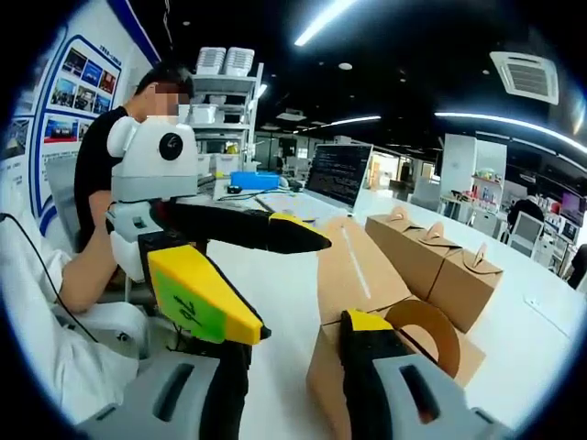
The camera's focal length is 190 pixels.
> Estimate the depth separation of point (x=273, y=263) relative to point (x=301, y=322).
Roughly 12.4 cm.
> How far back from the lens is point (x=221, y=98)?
Roughly 262.5 cm.
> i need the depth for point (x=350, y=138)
Roughly 511.9 cm.
